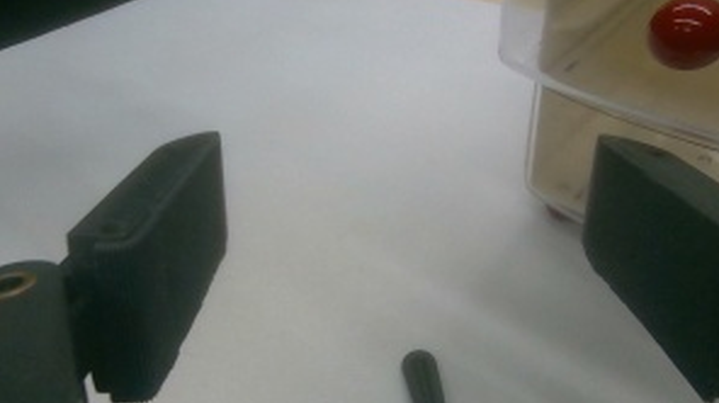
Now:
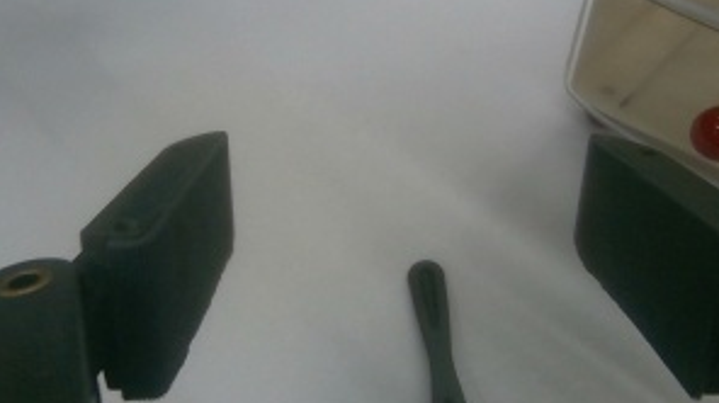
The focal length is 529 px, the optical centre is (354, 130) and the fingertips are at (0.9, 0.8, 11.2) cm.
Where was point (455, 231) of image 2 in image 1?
[441, 322]
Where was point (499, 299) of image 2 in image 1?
[489, 380]
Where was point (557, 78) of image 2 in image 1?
[518, 179]
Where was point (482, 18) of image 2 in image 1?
[446, 133]
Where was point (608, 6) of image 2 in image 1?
[552, 114]
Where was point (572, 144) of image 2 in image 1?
[539, 237]
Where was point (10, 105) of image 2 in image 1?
[4, 227]
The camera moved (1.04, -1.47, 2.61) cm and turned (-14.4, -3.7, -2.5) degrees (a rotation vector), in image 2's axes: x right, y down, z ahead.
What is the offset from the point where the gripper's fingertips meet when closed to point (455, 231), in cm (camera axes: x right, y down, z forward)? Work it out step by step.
In image 1: (441, 322)
Lens distortion: small
Without the rotation = (441, 322) rotated by (14.4, 3.7, 2.5) degrees = (465, 187)
Shift in y = 187 - 231 = -44 px
Pixels from centre = 187 - 130 = 57 px
Depth = (focal length * move down - pixels from centre * move ahead) / shift = (529 * (-1.47) - 57 * 2.61) / (-44) = (-777.63 - 148.77) / (-44) = -926.4 / (-44) = 21.1 cm
Right of the camera = (x - centre x) * depth / focal length = (455 - 354) * 21.1 / 529 = 4.0 cm
Down from the camera = (y - centre y) * depth / focal length = (231 - 130) * 21.1 / 529 = 4.0 cm
Offset = (right, down, depth) - fingertips = (4.0, 4.0, 21.1) - (0.9, 0.8, 11.2) = (3.1, 3.2, 9.9) cm
Between the fingers? no
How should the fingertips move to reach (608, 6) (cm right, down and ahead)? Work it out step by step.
In image 1: (552, 114)
Lens distortion: small
Without the rotation = (552, 114) rotated by (14.4, 3.7, 2.5) degrees = (604, -15)
Shift in y = -15 - 6 = -21 px
Pixels from centre = -15 - 130 = -145 px
Depth = (focal length * move down - pixels from centre * move ahead) / shift = (529 * (-1.47) - (-145) * 2.61) / (-21) = (-777.63 - (-378.45)) / (-21) = -399.18 / (-21) = 19.0 cm
Right of the camera = (x - centre x) * depth / focal length = (608 - 354) * 19.0 / 529 = 9.1 cm
Down from the camera = (y - centre y) * depth / focal length = (6 - 130) * 19.0 / 529 = -4.5 cm
Offset = (right, down, depth) - fingertips = (9.1, -4.5, 19.0) - (0.9, 0.8, 11.2) = (8.2, -5.3, 7.8) cm
Between the fingers? no
